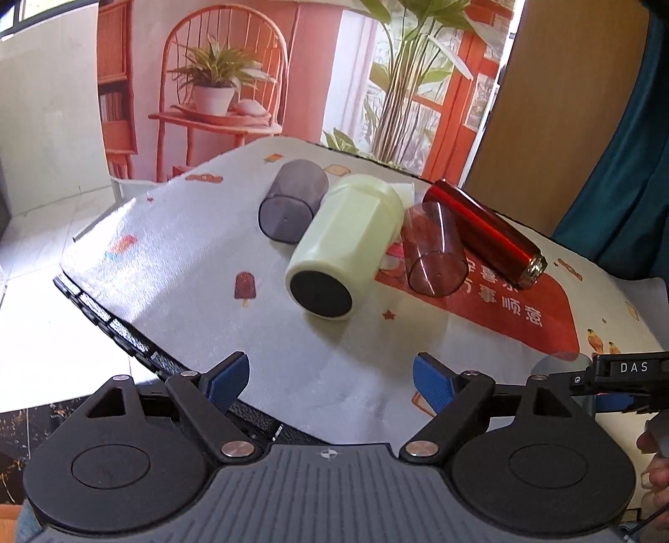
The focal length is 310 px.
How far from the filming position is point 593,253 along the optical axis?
0.491 meters

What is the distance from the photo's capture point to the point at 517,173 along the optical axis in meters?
0.590

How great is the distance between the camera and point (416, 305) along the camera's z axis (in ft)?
1.021

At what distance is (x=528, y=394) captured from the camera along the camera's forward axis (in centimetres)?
7.9

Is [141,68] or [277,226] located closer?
[277,226]

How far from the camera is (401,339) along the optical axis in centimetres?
27.8

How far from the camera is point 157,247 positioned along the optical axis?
0.999 ft

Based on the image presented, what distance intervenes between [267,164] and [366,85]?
35.5 centimetres

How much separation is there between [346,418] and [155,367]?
0.510 ft

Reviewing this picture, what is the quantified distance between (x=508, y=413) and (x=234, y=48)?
880mm

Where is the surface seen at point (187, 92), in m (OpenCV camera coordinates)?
(-0.410, -0.548, 0.704)

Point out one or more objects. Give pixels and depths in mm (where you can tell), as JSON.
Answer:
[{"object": "cream faceted cup", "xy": [343, 247], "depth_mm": 245}, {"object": "smoky grey cup", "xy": [293, 201], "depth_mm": 308}, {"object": "black bar", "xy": [631, 370]}, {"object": "red translucent cup", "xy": [435, 255], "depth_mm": 290}]

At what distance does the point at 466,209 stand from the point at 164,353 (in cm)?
39.7

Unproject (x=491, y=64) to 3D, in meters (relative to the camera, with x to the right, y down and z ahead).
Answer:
(0.365, -0.501, 0.513)

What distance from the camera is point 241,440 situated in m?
0.063

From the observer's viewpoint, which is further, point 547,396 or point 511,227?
point 511,227

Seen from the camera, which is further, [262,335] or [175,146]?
[175,146]

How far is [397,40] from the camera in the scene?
534 mm
